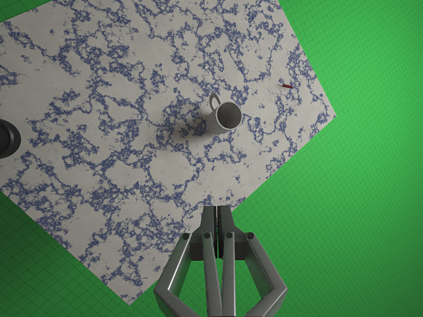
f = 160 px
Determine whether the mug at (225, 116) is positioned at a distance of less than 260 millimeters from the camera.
no
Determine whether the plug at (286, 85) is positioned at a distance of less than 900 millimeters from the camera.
yes
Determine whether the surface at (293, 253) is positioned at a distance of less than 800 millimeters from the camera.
no
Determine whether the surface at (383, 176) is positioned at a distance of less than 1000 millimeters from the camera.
no
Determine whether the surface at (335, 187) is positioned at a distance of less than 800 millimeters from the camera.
no
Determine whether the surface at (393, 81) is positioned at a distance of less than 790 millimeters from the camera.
no
